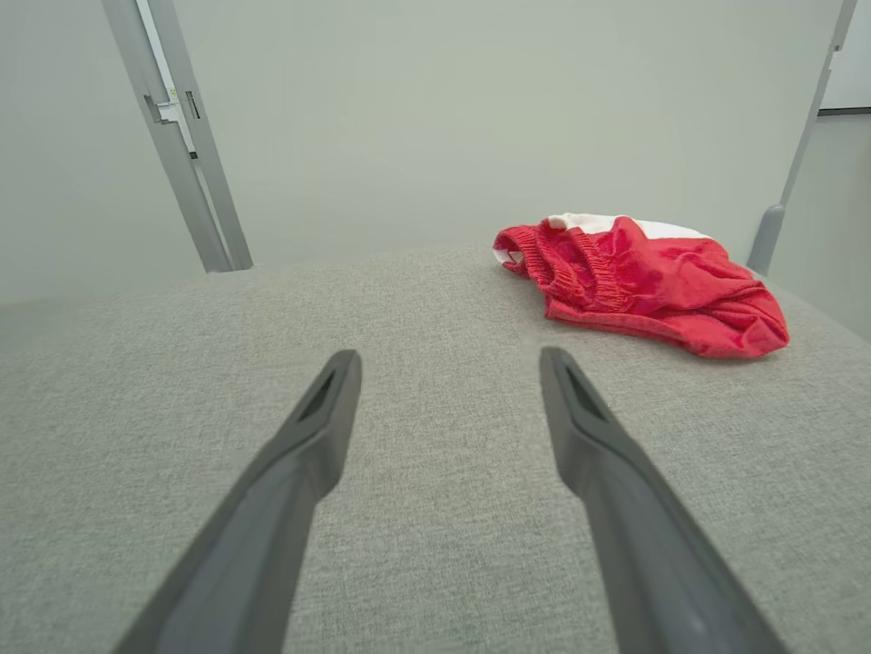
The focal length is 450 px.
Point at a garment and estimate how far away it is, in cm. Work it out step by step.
Location: (637, 278)
Edge pixels: (494, 242), (782, 314)
Apparent size = √((782 - 494)² + (314 - 242)²) = 297 px
Real size ≈ 20.1 cm
Distance = focal length × real size / apparent size = 450 × 20.1 / 297 = 30.5 cm
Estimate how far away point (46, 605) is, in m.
0.168
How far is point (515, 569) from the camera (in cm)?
17.2
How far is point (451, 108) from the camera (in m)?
0.650
